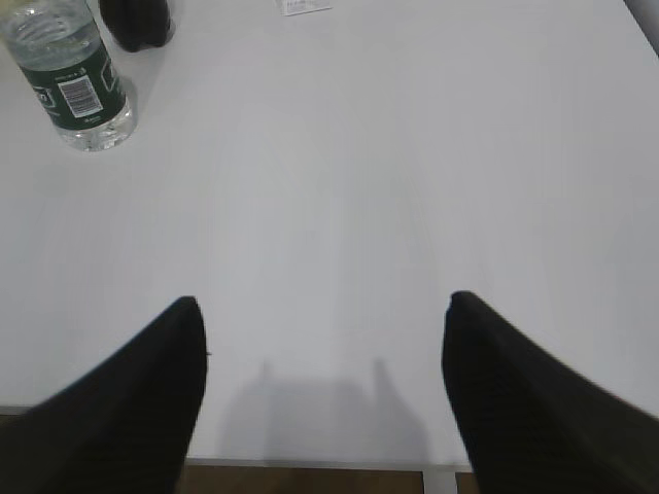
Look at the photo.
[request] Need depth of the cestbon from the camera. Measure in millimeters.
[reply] 329 millimetres
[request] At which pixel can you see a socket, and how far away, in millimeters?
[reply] I'd need a view that shows the socket, and this one doesn't.
